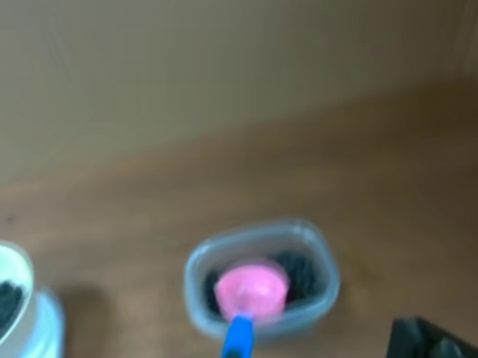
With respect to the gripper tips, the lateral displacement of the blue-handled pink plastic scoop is 2.3 inches right.
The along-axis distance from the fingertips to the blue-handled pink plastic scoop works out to 12.1 inches.
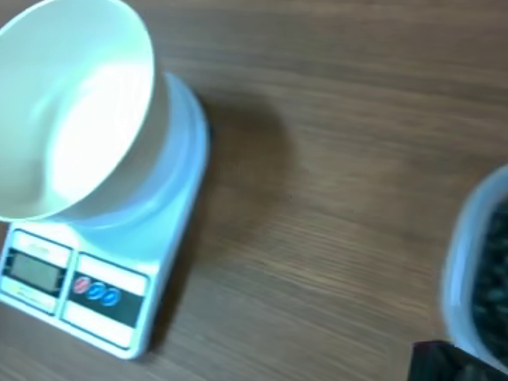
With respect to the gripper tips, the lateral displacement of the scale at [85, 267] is 3.6 inches left.
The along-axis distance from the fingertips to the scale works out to 8.8 inches.
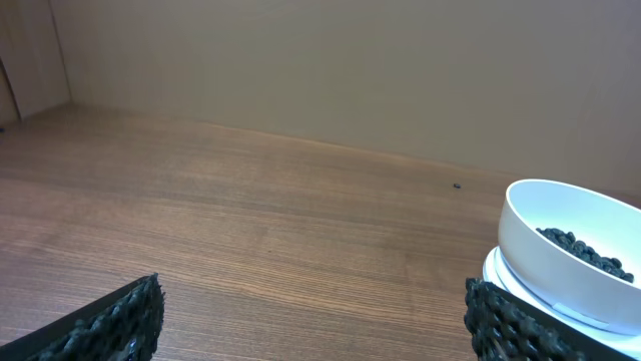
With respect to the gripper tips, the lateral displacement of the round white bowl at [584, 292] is 7.8 inches right.
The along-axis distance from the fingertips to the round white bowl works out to 4.4 inches.
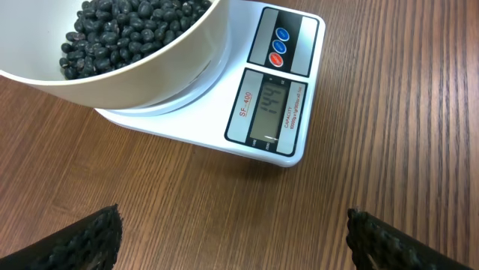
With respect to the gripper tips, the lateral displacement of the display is 0.8 inches right.
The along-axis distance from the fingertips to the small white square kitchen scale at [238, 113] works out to 4.5 inches.
